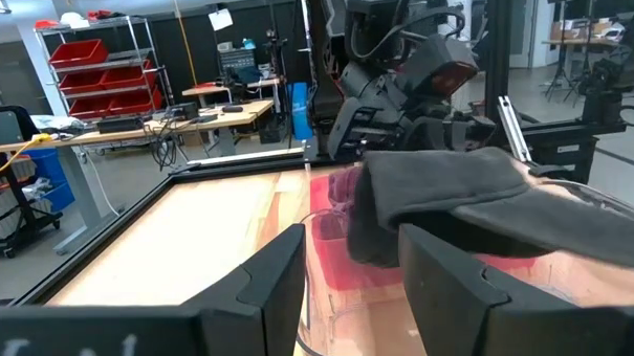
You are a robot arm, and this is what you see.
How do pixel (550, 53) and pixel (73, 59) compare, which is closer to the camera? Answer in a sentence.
Depth-wise, of pixel (550, 53) and pixel (73, 59), the nearer is pixel (73, 59).
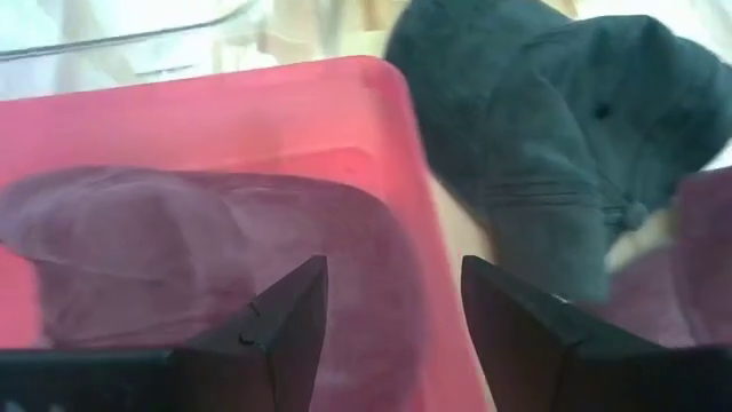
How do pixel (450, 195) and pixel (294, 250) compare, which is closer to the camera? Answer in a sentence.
Depth-wise, of pixel (450, 195) and pixel (294, 250), the nearer is pixel (294, 250).
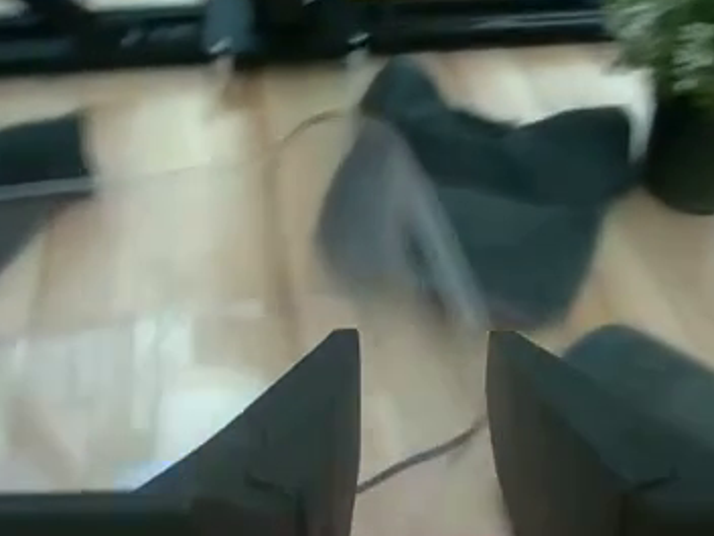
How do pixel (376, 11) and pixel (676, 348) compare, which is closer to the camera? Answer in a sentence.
Depth-wise, of pixel (376, 11) and pixel (676, 348), the nearer is pixel (676, 348).
